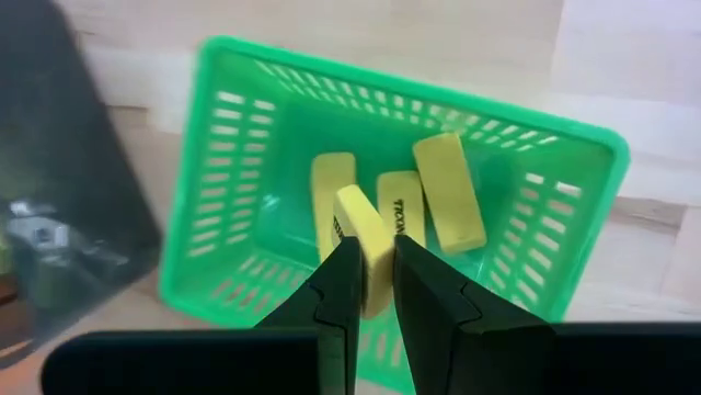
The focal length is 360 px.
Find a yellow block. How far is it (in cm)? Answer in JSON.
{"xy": [439, 154], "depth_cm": 17.3}
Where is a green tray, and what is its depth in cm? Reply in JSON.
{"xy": [288, 105], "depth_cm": 19.1}
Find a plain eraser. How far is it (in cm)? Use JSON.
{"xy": [358, 223], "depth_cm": 11.4}
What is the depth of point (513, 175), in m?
0.17
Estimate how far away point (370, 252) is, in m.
0.10
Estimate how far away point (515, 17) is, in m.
0.17
